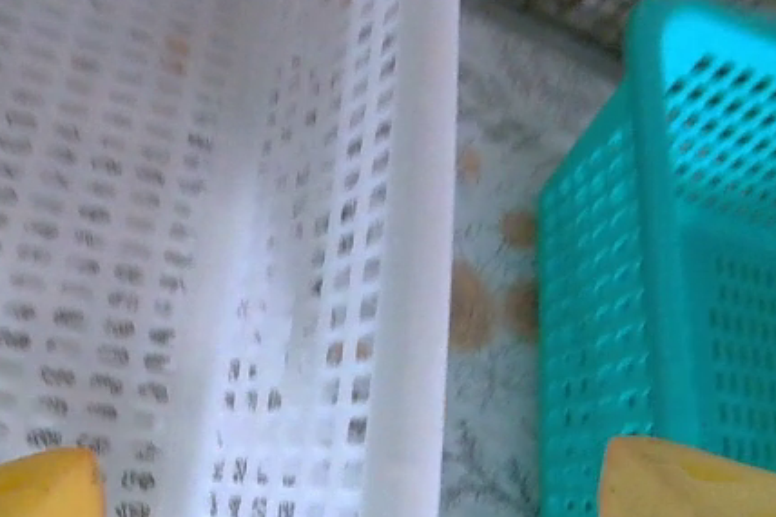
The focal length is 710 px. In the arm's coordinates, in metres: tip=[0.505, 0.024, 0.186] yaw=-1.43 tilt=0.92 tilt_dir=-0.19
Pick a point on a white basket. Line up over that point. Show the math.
White basket: at (24, 149)
Spot straight below the gripper: (161, 504)
Offset right in the picture ~ -0.059 m
Offset up in the picture ~ 0.114 m
Picture right, in the arm's axes = (cos(yaw), sin(yaw)) = (cos(-1.43), sin(-1.43)) = (0.140, -0.990)
Picture up, in the arm's axes = (-sin(yaw), cos(yaw)) = (0.990, 0.140)
Move = offset right * picture right + offset up * picture up = -0.059 * (0.140, -0.990) + 0.114 * (0.990, 0.140) = (0.105, 0.074) m
Target = tip + move = (0.505, 0.024) + (0.105, 0.074) = (0.610, 0.098) m
Length of the move = sqrt(0.105**2 + 0.074**2) = 0.128 m
Lined up to begin with (within 0.02 m)? 0.128 >= 0.02, so no
